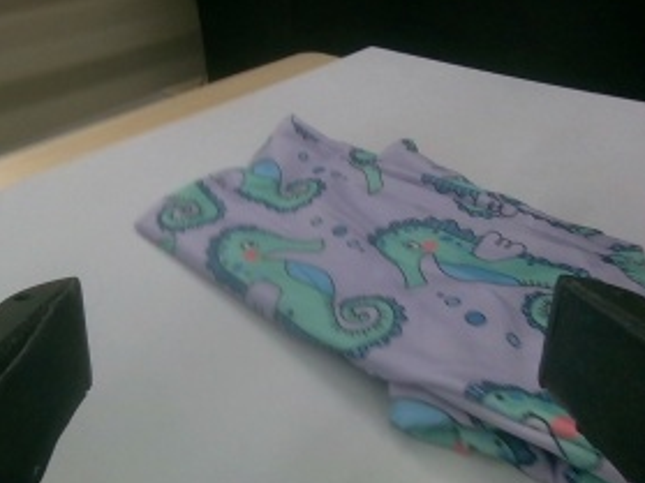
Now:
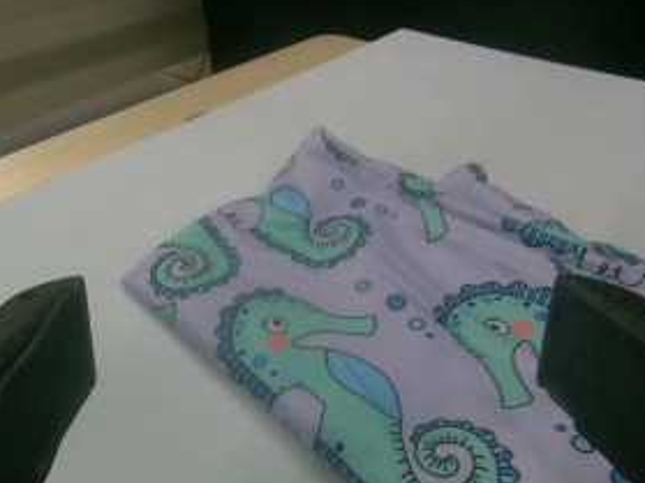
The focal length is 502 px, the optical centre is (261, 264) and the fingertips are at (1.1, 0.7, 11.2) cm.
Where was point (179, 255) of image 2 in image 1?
[179, 205]
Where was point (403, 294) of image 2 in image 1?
[345, 226]
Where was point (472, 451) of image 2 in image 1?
[379, 309]
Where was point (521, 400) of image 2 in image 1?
[418, 283]
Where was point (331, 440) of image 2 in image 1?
[285, 309]
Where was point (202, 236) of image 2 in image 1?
[197, 193]
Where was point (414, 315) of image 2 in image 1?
[352, 238]
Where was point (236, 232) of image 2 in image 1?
[224, 190]
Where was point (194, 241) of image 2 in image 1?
[191, 196]
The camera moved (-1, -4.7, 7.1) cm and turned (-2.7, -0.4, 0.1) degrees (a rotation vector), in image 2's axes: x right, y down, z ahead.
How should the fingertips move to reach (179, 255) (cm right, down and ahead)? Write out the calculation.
In image 1: (179, 205)
Lens distortion: small
Without the rotation = (179, 205) rotated by (2.7, 0.4, -0.1) degrees = (182, 181)
Shift in y = 181 - 255 = -74 px
Pixels from centre = 181 - 264 = -83 px
Depth = (focal length * move down - pixels from centre * move ahead) / shift = (502 * (-4.7) - (-83) * 7.1) / (-74) = (-2359.4 - (-589.3)) / (-74) = -1770.1 / (-74) = 23.9 cm
Right of the camera = (x - centre x) * depth / focal length = (179 - 261) * 23.9 / 502 = -3.9 cm
Down from the camera = (y - centre y) * depth / focal length = (255 - 264) * 23.9 / 502 = -0.4 cm
Offset = (right, down, depth) - fingertips = (-3.9, -0.4, 23.9) - (1.1, 0.7, 11.2) = (-5.0, -1.1, 12.7) cm
Between the fingers? no
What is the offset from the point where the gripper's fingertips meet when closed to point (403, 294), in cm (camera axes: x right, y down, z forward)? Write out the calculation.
In image 1: (345, 226)
Lens distortion: small
Without the rotation = (345, 226) rotated by (2.7, 0.4, -0.1) degrees = (349, 202)
Shift in y = 202 - 294 = -92 px
Pixels from centre = 202 - 264 = -62 px
Depth = (focal length * move down - pixels from centre * move ahead) / shift = (502 * (-4.7) - (-62) * 7.1) / (-92) = (-2359.4 - (-440.2)) / (-92) = -1919.2 / (-92) = 20.9 cm
Right of the camera = (x - centre x) * depth / focal length = (403 - 261) * 20.9 / 502 = 5.9 cm
Down from the camera = (y - centre y) * depth / focal length = (294 - 264) * 20.9 / 502 = 1.2 cm
Offset = (right, down, depth) - fingertips = (5.9, 1.2, 20.9) - (1.1, 0.7, 11.2) = (4.8, 0.5, 9.7) cm
Between the fingers? no
